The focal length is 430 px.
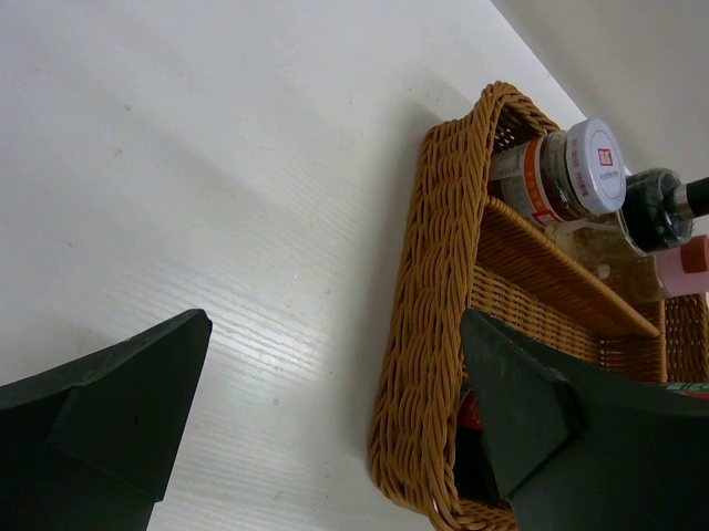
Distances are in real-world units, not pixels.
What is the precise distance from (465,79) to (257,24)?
203mm

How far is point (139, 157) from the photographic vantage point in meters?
0.207

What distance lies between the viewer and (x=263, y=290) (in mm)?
232

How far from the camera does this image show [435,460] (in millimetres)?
202

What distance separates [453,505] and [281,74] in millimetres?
257

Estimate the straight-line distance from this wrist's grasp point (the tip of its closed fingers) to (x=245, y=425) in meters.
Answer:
0.098

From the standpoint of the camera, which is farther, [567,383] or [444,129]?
[444,129]

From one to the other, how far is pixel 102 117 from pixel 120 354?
0.147 meters

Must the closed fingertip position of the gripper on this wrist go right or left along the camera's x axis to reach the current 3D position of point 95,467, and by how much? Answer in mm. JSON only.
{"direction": "left", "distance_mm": 46}

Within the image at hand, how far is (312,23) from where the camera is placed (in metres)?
0.288

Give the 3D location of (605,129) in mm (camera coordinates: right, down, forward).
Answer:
(170, -93, 280)

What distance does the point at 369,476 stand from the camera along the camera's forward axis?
0.815ft

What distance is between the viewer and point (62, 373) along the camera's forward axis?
90 mm

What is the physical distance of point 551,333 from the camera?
373mm

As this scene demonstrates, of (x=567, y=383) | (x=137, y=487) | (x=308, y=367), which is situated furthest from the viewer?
(x=308, y=367)

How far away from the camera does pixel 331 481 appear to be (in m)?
0.234

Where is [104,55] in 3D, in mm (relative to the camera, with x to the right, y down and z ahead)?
(-116, -104, 206)

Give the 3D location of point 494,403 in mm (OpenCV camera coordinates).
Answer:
(40, 36, 117)

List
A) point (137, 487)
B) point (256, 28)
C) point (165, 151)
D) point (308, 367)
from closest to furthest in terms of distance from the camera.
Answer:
point (137, 487), point (165, 151), point (308, 367), point (256, 28)

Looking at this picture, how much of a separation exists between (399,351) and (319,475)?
0.083m

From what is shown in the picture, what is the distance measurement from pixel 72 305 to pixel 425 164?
238mm

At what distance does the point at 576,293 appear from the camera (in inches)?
13.57

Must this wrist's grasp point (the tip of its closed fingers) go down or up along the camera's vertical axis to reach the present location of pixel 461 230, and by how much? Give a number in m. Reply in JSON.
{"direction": "up", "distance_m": 0.040}

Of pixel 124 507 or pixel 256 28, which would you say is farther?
pixel 256 28

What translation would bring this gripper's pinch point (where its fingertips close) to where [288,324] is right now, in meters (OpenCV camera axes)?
(-0.027, 0.012, 0.087)

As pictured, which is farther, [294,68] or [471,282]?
[294,68]

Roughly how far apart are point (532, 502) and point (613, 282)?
340 mm
